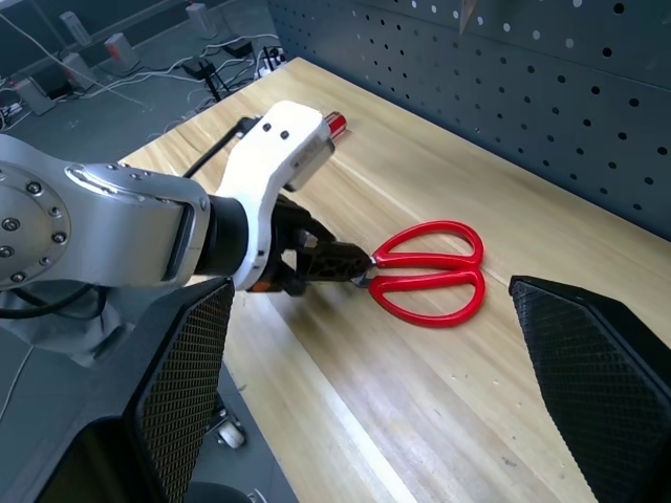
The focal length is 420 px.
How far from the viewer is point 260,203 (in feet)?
0.814

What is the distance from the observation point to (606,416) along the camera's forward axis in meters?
0.068

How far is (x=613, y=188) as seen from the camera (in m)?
0.322

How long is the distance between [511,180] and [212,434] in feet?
2.756

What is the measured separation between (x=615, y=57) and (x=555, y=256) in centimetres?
14.2

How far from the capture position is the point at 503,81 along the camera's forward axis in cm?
34.6

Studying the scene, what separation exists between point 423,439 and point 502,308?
0.113 m

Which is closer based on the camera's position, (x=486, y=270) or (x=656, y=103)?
(x=656, y=103)

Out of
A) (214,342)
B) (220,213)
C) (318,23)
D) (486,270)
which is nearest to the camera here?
(214,342)

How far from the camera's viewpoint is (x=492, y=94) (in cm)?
36.7

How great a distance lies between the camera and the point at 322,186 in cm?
44.4

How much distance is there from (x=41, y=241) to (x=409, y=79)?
39.8 centimetres

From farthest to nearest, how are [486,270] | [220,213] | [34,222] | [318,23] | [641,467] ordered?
[318,23], [486,270], [220,213], [34,222], [641,467]

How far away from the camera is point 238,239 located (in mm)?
249

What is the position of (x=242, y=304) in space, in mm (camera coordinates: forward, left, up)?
(370, 77, -48)

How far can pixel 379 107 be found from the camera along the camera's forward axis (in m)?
0.506

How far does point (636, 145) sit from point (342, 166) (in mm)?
264

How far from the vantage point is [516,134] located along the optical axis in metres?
0.373

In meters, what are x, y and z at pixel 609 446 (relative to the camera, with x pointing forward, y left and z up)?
(0.068, -0.047, -0.033)

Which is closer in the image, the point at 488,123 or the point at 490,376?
the point at 490,376

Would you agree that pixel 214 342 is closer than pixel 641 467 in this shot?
No

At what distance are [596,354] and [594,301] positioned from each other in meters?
0.010

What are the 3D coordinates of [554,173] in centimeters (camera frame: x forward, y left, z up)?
(36.3, -19.9, 6.8)
